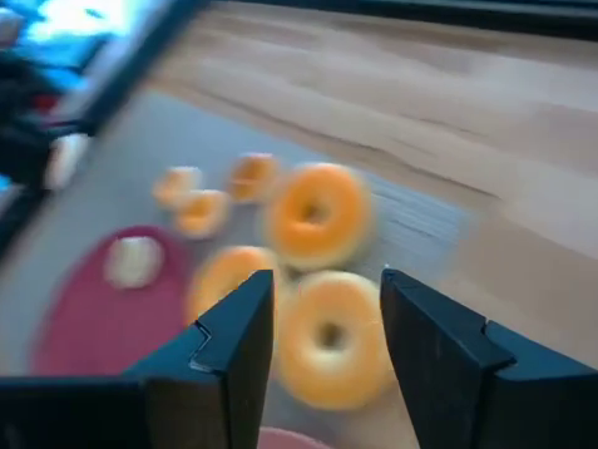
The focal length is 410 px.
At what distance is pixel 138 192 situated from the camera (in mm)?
466

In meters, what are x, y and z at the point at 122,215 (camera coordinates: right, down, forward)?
(-0.201, -0.011, 0.460)

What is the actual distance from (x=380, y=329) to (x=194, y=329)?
17.5 centimetres

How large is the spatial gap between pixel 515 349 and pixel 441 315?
0.60 inches

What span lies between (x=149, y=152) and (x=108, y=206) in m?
0.081

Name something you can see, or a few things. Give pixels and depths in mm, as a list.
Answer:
- large donuts [316, 216]: 294 mm

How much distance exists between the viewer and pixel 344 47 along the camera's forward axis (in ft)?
1.310

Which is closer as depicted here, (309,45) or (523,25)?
(523,25)

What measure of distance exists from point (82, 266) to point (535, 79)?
1.436 feet

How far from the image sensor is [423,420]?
0.082 m

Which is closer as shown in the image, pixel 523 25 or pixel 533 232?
pixel 533 232

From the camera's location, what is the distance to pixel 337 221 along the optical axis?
275 mm

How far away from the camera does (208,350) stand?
64mm

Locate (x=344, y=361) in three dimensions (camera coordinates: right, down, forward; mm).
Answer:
(26, 78, 232)

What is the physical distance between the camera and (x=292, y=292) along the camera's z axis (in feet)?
0.901

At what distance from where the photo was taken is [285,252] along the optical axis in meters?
0.286

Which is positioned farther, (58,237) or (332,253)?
(58,237)

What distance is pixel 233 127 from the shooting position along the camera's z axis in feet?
1.413
